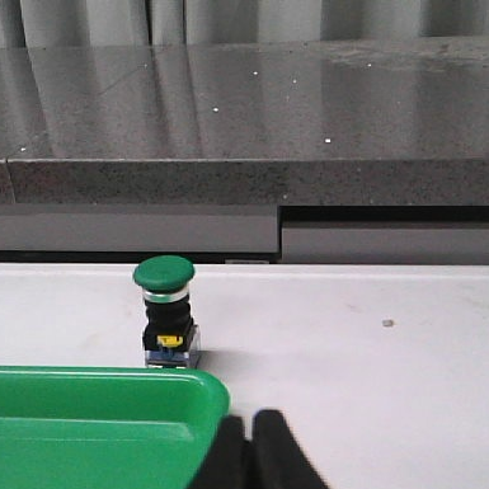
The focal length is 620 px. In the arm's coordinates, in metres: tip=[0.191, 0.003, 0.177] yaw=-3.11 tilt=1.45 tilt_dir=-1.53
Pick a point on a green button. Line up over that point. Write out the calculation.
Green button: pixel (163, 273)
Going straight down, the gripper lands: below the picture
Offset right in the picture ≈ -0.059 m
Offset up in the picture ≈ 0.254 m
Picture right, in the arm's axes = (cos(yaw), sin(yaw)) = (cos(-3.11), sin(-3.11)) = (-1.000, -0.032)
Picture up, in the arm's axes = (-sin(yaw), cos(yaw)) = (0.032, -1.000)
Move = offset right · picture right + offset up · picture up = -0.059 · (-1.000, -0.032) + 0.254 · (0.032, -1.000) = (0.067, -0.252) m
Target = tip + move = (0.191, 0.003) + (0.067, -0.252) = (0.258, -0.249) m
Distance to move = √(0.067² + (-0.252)²) = 0.261 m
Lined up already (within 0.02 m)? 0.261 ≥ 0.02, so no
